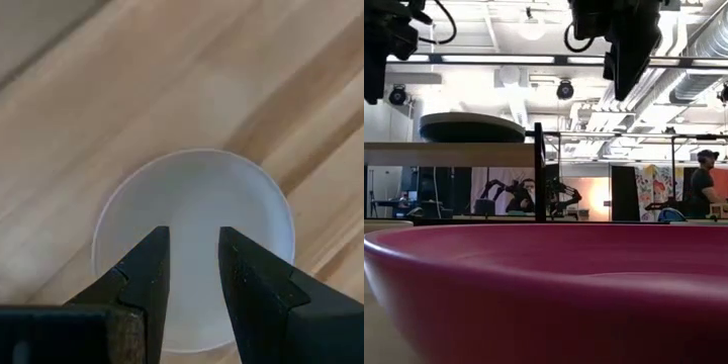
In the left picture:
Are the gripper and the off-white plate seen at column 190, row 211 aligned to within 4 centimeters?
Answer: no
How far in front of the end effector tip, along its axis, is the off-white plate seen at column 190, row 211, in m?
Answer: about 0.180 meters
